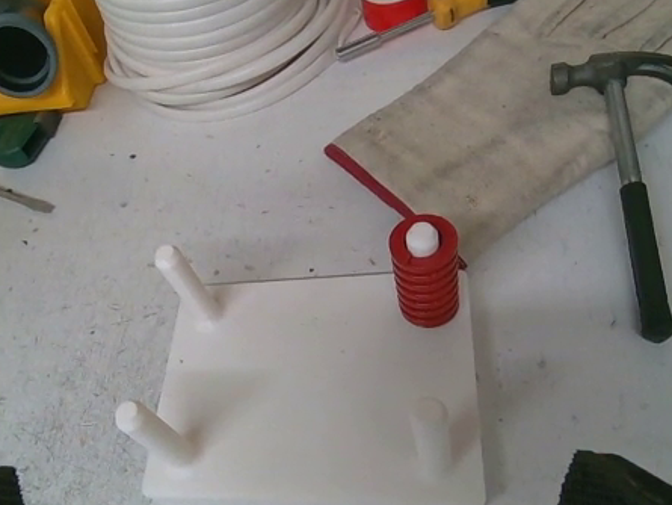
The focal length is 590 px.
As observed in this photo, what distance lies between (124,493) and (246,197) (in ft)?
0.645

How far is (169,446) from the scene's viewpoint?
252 mm

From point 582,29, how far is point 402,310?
225 millimetres

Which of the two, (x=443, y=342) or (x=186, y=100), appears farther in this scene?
(x=186, y=100)

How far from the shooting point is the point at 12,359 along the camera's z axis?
343 mm

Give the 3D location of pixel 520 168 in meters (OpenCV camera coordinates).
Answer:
(0.101, -0.046, 0.338)

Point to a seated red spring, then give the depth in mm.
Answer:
(425, 277), 262 mm

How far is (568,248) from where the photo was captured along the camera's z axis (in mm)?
324

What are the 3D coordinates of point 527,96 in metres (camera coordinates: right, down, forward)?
(0.113, -0.092, 0.365)

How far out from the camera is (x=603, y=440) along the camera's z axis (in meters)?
0.264

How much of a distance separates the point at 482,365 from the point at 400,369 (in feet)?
0.134

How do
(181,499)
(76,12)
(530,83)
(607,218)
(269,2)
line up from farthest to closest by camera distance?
1. (76,12)
2. (269,2)
3. (530,83)
4. (607,218)
5. (181,499)

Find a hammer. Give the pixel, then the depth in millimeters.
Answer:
[635, 183], 309 millimeters

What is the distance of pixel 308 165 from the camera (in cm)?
39.5

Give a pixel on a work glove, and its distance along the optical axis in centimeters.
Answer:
(521, 108), 36.1 centimeters

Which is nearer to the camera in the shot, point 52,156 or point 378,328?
point 378,328

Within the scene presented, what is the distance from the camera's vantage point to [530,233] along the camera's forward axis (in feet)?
1.094

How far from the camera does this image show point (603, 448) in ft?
0.860

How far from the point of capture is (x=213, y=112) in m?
0.435

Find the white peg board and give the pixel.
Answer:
(310, 395)

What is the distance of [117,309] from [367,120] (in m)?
0.202
